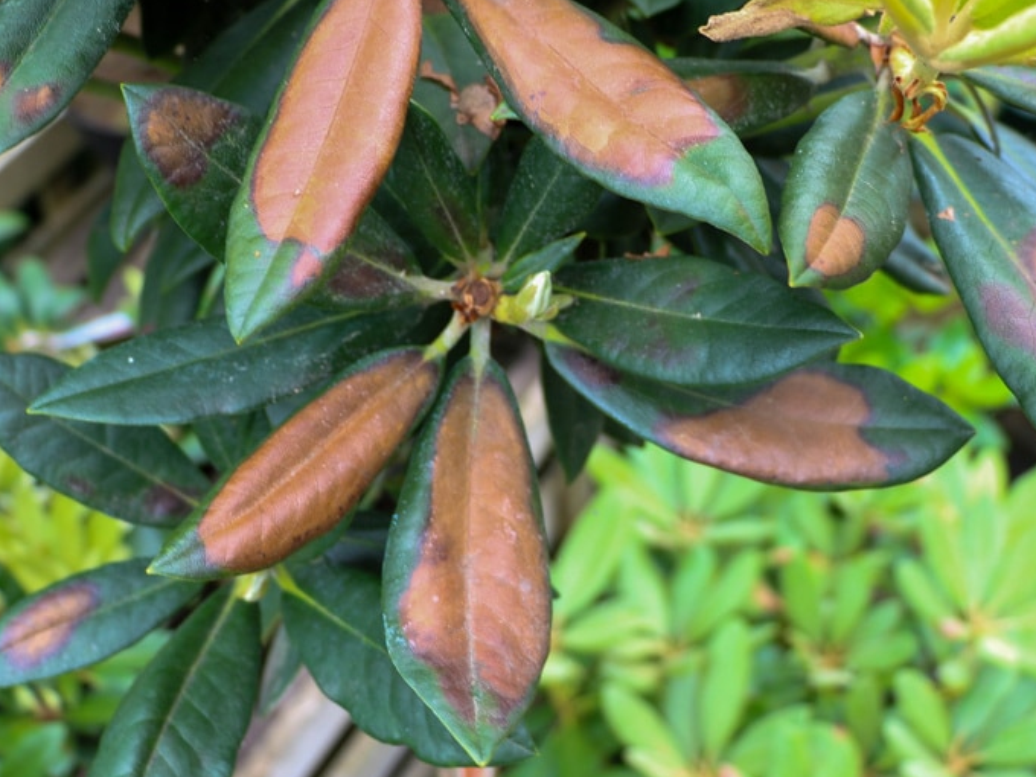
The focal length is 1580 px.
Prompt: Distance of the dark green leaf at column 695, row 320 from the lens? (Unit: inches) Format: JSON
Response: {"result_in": 16.6}

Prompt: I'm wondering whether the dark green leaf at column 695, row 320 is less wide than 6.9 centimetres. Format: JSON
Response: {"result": true}

